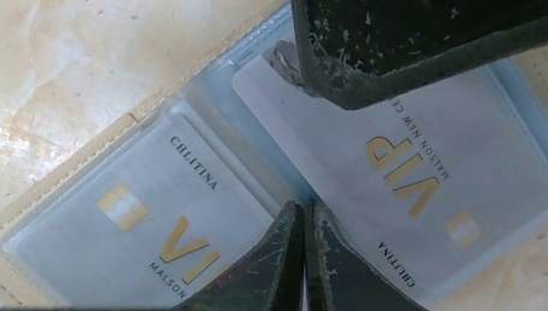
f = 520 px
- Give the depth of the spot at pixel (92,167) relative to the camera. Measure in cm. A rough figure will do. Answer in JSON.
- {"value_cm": 14}
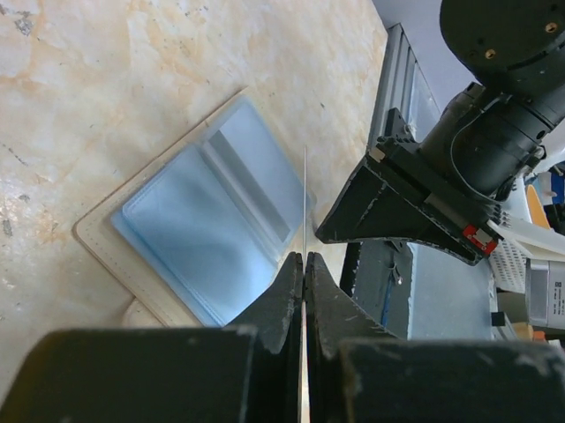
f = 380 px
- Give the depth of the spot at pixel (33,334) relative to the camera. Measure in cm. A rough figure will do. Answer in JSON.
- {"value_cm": 15}
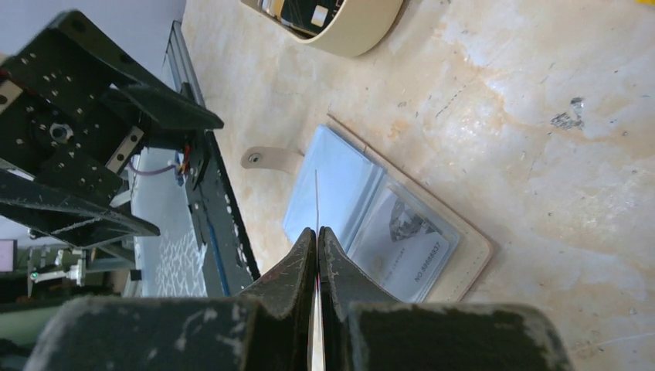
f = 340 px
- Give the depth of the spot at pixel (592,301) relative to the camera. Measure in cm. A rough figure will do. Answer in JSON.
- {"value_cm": 12}
